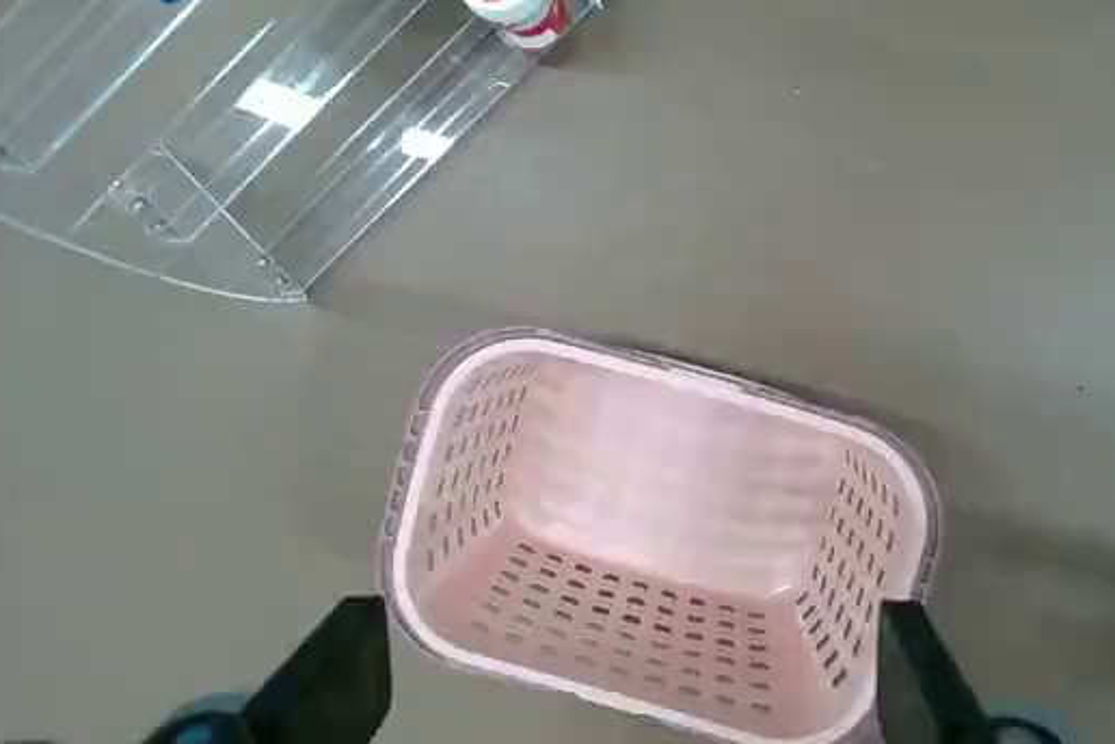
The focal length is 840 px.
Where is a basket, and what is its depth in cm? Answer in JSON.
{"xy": [489, 396], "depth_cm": 53.8}
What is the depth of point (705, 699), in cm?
49.7
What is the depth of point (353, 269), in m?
0.631
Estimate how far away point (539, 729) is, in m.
0.657
